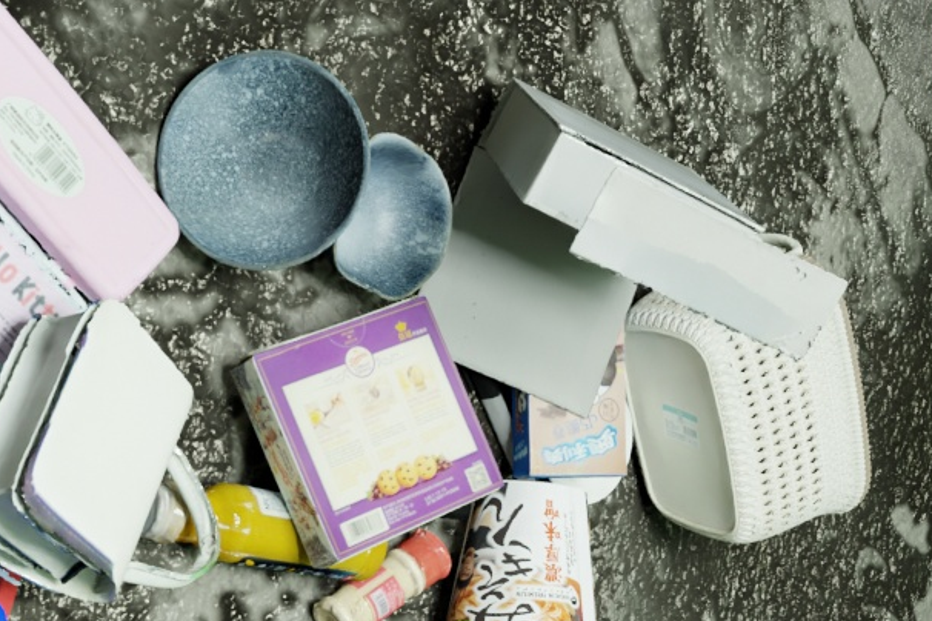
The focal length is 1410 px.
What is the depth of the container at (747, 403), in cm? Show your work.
Edge pixels: (710, 317), (710, 538)
True span ≈ 18.6 cm
Apparent span = 538 − 317 = 221 px
Distance from the camera = focal length × true span ÷ apparent span = 1410 × 18.6 ÷ 221 = 118.7 cm
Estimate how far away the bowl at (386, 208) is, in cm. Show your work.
Edge pixels: (420, 147), (370, 293)
True span ≈ 10.7 cm
Apparent span = √((420 − 370)² + (293 − 147)²) = 154 px
Distance from the camera = focal length × true span ÷ apparent span = 1410 × 10.7 ÷ 154 = 98.0 cm
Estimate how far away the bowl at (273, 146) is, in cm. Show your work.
Edge pixels: (261, 50), (261, 270)
True span ≈ 14.1 cm
Apparent span = 270 − 50 = 220 px
Distance from the camera = focal length × true span ÷ apparent span = 1410 × 14.1 ÷ 220 = 90.4 cm
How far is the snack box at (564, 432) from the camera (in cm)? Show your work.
Edge pixels: (617, 341), (617, 482)
True span ≈ 11.1 cm
Apparent span = 482 − 341 = 141 px
Distance from the camera = focal length × true span ÷ apparent span = 1410 × 11.1 ÷ 141 = 111.0 cm
